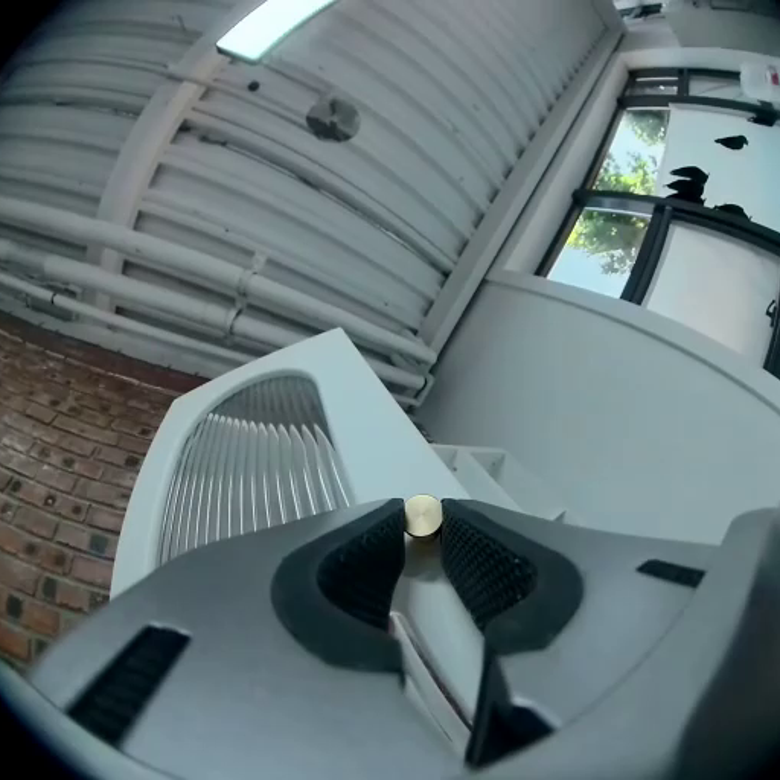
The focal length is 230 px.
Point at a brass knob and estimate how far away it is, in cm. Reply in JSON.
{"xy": [424, 517], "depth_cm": 8.7}
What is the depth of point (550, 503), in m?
0.672
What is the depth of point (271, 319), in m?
1.008
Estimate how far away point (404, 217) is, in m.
1.157
